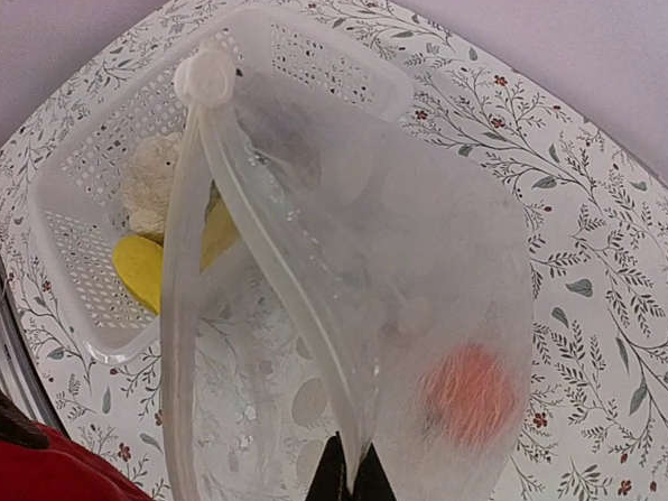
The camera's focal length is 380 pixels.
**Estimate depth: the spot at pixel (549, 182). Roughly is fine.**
Approx. 14 in

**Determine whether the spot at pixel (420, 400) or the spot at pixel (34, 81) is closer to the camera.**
The spot at pixel (420, 400)

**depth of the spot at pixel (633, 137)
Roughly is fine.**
Approx. 14 in

